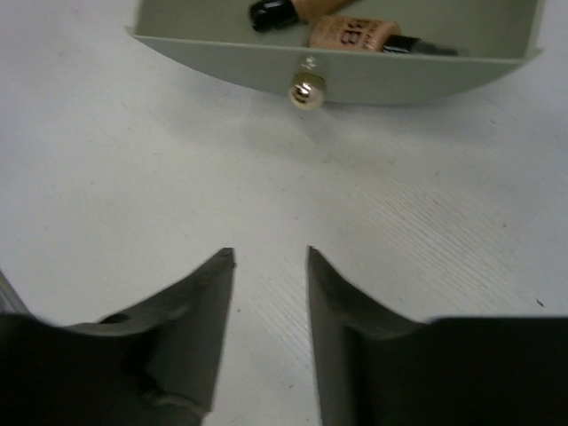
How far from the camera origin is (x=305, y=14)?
234 millimetres

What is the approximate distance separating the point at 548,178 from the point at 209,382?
230mm

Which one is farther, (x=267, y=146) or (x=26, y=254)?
(x=26, y=254)

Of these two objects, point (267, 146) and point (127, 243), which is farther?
point (127, 243)

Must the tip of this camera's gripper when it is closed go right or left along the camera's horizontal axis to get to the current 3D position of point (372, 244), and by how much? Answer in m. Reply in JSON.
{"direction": "right", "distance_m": 0.068}

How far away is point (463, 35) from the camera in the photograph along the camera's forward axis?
0.741 feet

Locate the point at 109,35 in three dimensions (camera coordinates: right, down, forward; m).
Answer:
(-0.169, -0.177, 0.331)

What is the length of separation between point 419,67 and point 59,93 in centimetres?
34.5

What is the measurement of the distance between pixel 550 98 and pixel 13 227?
468 millimetres

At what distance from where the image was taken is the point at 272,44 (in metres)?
0.26

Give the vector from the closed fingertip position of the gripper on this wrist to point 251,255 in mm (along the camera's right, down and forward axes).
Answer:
(-19, 12, 119)

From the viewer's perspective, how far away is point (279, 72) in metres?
0.21

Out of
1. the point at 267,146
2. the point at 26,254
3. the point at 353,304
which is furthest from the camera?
the point at 26,254

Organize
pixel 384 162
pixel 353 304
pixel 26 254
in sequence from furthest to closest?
pixel 26 254 → pixel 384 162 → pixel 353 304

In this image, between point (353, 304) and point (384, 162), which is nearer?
point (353, 304)

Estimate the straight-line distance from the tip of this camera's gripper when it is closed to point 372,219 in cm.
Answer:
11.7

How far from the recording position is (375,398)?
5.2 centimetres

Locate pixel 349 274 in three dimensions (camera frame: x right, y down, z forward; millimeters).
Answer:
(46, 40, 245)

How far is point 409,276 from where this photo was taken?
23.3cm

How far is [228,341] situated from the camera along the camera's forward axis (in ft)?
0.88

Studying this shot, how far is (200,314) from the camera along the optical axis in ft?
0.29

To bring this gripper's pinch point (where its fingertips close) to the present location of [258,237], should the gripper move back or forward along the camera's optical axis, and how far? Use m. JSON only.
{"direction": "forward", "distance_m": 0.118}

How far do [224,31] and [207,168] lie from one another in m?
0.10

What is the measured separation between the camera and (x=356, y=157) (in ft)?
0.82

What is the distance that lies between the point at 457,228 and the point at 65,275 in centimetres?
33.5

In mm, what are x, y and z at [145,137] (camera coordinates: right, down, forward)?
(-124, -72, 308)

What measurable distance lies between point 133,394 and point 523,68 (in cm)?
27.7
